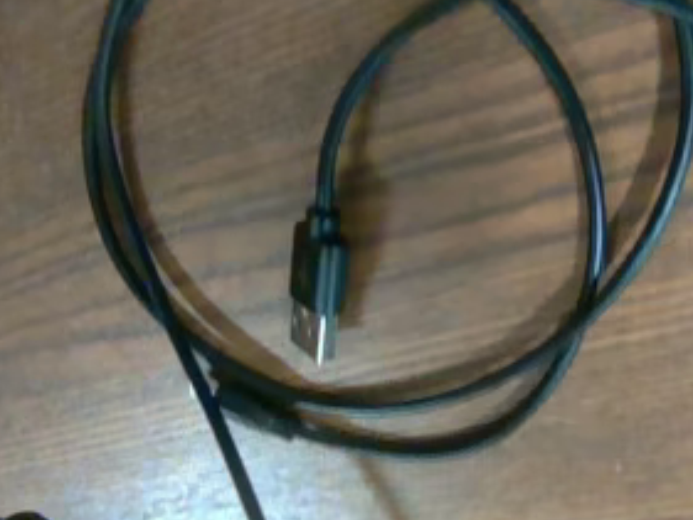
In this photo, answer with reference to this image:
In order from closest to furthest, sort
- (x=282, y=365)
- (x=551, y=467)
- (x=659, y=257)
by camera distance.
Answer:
1. (x=659, y=257)
2. (x=551, y=467)
3. (x=282, y=365)

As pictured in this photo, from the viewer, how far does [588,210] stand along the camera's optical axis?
155 millimetres

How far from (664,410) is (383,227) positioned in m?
0.071

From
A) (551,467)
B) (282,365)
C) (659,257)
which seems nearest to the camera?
(659,257)

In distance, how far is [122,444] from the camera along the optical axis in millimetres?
224

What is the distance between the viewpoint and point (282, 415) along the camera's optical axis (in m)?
0.198

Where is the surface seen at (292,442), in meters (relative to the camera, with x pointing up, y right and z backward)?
(-0.045, -0.013, -0.202)

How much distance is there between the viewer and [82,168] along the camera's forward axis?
0.202m

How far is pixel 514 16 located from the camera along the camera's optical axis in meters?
0.149

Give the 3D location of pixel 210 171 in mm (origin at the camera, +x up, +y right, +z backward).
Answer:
(20, -30, -188)

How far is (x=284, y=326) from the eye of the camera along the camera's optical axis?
19.3cm

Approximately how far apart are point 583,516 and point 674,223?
0.072 m

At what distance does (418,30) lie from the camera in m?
0.158

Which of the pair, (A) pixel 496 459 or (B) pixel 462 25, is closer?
(B) pixel 462 25

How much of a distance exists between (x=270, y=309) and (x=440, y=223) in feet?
0.159

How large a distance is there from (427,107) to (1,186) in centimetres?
11.5

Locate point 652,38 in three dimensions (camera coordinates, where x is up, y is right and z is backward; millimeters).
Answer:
(41, 57, -142)

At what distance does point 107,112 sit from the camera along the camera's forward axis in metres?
0.192

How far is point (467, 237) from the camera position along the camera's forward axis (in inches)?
6.61

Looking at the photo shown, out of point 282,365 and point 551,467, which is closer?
point 551,467

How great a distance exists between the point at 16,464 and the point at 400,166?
15.1 centimetres

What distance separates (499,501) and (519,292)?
0.053m
